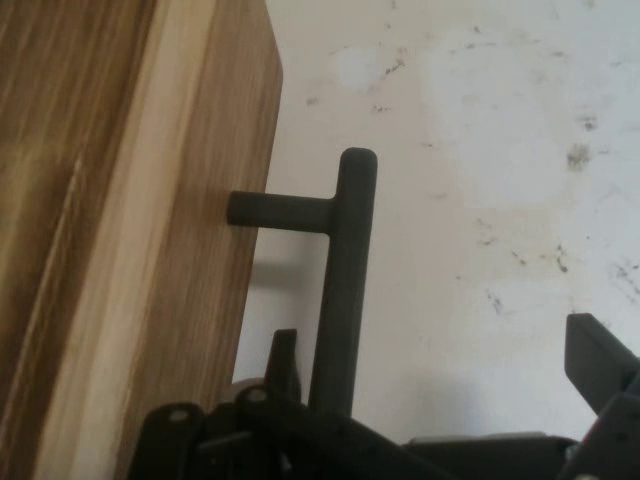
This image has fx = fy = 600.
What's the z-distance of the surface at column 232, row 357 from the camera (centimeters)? The camera is 27.4 cm from the surface at column 232, row 357.
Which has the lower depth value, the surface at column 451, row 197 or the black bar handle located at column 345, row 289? Looks like the black bar handle located at column 345, row 289.
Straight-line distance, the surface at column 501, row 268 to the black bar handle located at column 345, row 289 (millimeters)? Somewhere around 100 mm.
